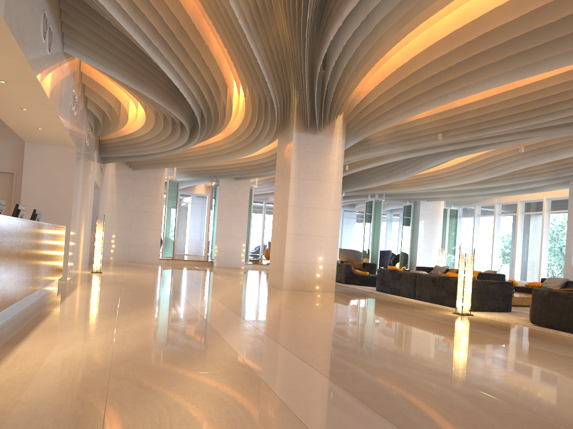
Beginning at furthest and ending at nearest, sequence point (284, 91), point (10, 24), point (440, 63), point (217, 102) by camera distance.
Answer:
point (217, 102), point (284, 91), point (440, 63), point (10, 24)

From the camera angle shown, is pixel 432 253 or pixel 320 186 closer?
pixel 320 186

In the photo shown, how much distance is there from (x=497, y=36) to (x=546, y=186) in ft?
40.1

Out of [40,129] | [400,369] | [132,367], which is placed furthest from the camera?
[40,129]

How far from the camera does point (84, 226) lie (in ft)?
42.9

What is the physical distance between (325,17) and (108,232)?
604 inches

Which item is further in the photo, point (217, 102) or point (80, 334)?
point (217, 102)

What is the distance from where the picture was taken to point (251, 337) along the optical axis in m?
5.16

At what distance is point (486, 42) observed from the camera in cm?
688

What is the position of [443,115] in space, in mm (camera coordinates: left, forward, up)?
(-3246, 10610, 2036)

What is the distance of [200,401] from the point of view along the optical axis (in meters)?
2.96

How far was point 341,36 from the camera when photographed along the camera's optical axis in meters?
6.94

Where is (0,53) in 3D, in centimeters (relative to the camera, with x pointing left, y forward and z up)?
(273, 508, 153)

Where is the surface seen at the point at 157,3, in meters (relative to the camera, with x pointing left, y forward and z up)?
(1.58, 6.52, 2.60)

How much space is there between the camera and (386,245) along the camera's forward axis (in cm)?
3107

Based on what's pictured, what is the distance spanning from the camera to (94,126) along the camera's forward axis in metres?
14.2

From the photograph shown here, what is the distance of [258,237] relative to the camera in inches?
1138

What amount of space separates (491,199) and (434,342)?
18399mm

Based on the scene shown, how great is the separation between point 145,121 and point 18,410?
41.6ft

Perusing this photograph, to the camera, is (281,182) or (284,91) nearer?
(284,91)

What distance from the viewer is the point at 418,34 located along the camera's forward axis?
721 cm

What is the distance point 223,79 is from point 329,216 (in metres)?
3.76

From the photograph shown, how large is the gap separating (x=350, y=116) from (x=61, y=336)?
327 inches
